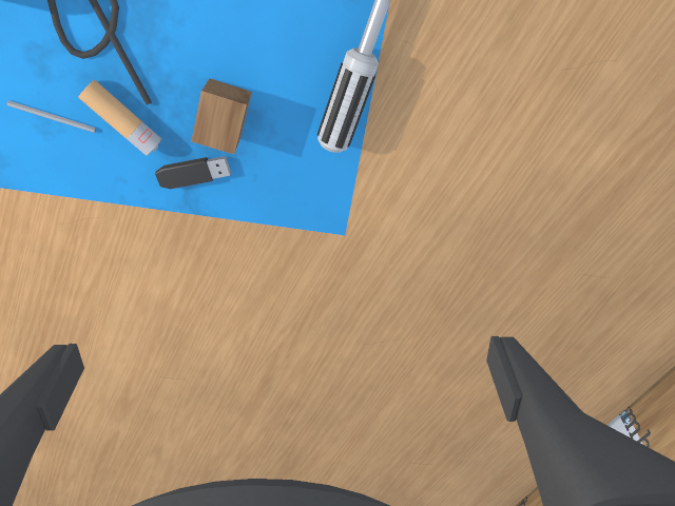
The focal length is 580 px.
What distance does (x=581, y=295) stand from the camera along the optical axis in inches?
16.86

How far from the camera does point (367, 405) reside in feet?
1.62

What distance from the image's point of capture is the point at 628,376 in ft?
1.55

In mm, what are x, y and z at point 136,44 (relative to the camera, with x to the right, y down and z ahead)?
(-115, -119, 333)

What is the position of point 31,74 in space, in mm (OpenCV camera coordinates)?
(-181, -106, 343)

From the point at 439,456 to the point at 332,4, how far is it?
399 mm

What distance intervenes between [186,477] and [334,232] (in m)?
0.31

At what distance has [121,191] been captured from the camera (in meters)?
0.39

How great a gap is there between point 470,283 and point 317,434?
0.669 ft

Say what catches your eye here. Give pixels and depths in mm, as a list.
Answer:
- screwdriver (351, 86): 325 mm
- block (220, 116): 331 mm
- plug (192, 172): 369 mm
- battery (119, 117): 343 mm

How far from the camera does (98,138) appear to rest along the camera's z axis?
1.195ft

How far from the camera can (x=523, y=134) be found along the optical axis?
0.36 m

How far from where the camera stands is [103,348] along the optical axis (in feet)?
1.52

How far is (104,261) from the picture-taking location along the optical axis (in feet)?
1.37

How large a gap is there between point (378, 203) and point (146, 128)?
6.06 inches

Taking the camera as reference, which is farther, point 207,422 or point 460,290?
point 207,422
